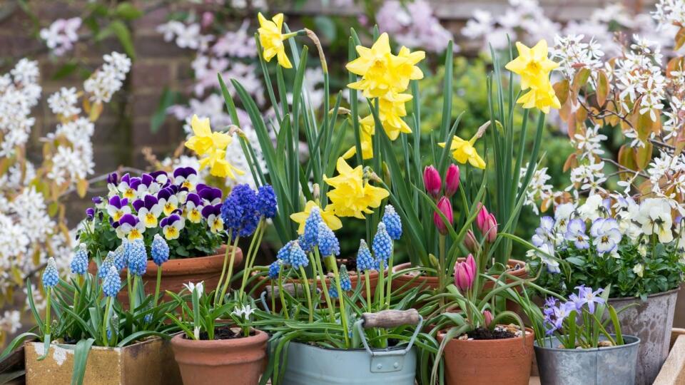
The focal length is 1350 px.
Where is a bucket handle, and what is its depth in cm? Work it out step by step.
Location: (389, 322)
Opposite edges: (359, 333), (422, 321)
Span in the image = √((422 - 359)² + (333 - 321)²) = 64 px
Real span ≈ 7.4 cm
Distance = focal length · real span / span in the image = 1350 · 7.4 / 64 = 156.1 cm
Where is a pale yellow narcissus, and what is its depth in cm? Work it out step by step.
Location: (352, 192)
Opposite edges: (324, 176), (372, 211)
Span in the image = √((372 - 324)² + (211 - 176)²) = 59 px
Real span ≈ 7.3 cm
Distance = focal length · real span / span in the image = 1350 · 7.3 / 59 = 167.0 cm
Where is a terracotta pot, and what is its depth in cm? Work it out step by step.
Location: (179, 273)
Opposite edges: (90, 273), (242, 262)
Span in the image = √((242 - 90)² + (273 - 262)²) = 152 px
Real span ≈ 20.0 cm
Distance = focal length · real span / span in the image = 1350 · 20.0 / 152 = 177.6 cm
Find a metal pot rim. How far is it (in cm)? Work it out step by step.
Location: (590, 350)
Opposite edges: (536, 348), (638, 343)
Span in the image = √((638 - 536)² + (348 - 343)²) = 102 px
Real span ≈ 12.7 cm
Distance = focal length · real span / span in the image = 1350 · 12.7 / 102 = 168.1 cm
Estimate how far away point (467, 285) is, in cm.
164.2
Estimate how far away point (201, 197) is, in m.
1.838
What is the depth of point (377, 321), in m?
1.549
